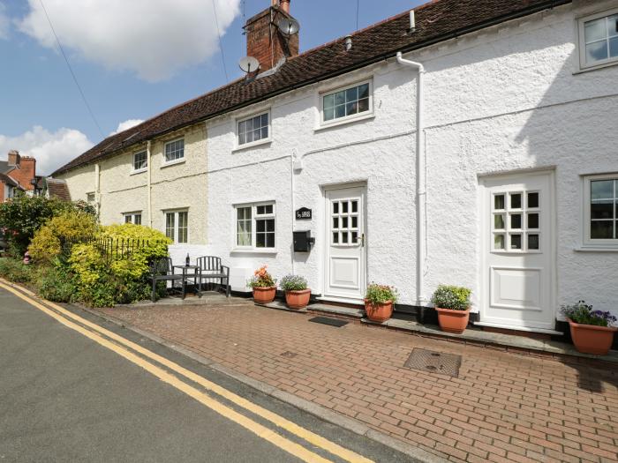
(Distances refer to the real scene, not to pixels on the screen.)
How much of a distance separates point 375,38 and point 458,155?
164 inches

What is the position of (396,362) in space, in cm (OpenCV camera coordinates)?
(124, 184, 480)

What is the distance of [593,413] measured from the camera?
11.4 ft

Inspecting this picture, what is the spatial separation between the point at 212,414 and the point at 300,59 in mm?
10280

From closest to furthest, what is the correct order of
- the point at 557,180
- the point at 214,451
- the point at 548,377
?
the point at 214,451, the point at 548,377, the point at 557,180

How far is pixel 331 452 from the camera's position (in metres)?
2.84

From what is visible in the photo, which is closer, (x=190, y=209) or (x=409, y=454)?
(x=409, y=454)

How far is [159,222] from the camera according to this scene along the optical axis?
1291 centimetres

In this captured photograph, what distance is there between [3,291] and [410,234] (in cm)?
1143

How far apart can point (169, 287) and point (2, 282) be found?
645 cm

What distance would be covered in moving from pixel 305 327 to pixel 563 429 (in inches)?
164

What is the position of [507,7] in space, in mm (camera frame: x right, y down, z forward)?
(3601, -4075, 6184)

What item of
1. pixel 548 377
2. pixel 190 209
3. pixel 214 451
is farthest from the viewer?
pixel 190 209

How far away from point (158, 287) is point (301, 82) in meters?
6.51

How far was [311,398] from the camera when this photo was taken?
371cm

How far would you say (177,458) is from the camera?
2.70 m

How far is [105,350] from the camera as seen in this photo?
16.7ft

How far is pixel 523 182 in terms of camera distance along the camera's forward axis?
5.74 m

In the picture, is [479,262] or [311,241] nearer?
[479,262]

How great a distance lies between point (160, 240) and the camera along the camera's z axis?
9.33 metres

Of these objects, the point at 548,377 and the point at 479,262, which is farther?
the point at 479,262

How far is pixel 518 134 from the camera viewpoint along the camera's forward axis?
5719 mm

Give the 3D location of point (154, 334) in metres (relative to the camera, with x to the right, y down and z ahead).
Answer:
(-2.69, 1.79, 5.91)
